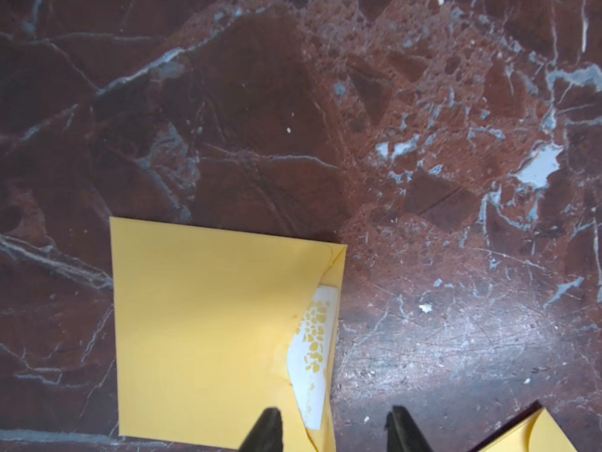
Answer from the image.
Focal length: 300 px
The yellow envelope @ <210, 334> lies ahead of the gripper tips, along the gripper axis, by 54 millimetres.
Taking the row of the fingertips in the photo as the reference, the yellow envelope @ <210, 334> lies above it.
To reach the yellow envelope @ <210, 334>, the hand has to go left.
